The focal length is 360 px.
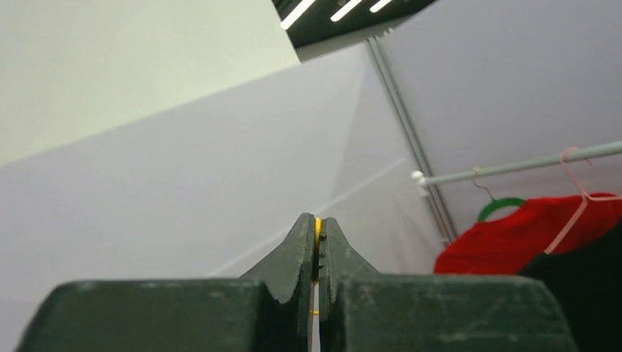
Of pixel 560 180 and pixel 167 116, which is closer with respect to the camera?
pixel 167 116

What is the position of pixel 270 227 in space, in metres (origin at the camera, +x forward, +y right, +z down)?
(0.821, -0.092, 0.119)

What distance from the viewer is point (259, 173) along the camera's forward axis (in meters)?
0.822

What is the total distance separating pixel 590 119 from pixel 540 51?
6.64 inches

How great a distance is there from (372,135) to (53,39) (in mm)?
895

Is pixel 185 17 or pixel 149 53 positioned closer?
pixel 149 53

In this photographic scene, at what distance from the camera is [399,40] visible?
3.168 feet

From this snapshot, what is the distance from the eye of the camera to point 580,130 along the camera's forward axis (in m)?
0.716

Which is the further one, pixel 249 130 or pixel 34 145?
pixel 34 145

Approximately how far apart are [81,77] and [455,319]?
3.839 ft

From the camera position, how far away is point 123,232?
2.206ft

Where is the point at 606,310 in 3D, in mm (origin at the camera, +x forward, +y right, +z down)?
(637, 551, 250)

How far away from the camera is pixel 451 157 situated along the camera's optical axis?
3.244ft

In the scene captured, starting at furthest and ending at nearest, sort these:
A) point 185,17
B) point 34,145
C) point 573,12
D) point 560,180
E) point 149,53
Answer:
point 185,17 → point 149,53 → point 34,145 → point 560,180 → point 573,12

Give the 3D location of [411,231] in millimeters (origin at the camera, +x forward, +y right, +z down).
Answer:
(1039, 297, 163)

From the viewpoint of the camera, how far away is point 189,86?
3.715 feet

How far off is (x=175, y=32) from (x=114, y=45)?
0.188 meters

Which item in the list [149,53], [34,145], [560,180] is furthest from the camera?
[149,53]

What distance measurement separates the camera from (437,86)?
3.064 feet

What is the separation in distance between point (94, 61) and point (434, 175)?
1.024 m

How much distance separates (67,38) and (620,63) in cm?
127.6

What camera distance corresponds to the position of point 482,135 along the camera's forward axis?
2.921ft

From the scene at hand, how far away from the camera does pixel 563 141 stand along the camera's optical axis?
2.459 feet
